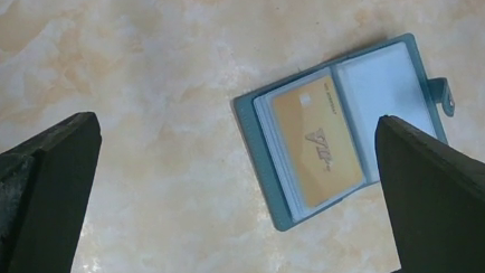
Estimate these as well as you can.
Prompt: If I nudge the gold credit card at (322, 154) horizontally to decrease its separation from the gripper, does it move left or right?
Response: left

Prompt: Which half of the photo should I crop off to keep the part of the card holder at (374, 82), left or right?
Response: left

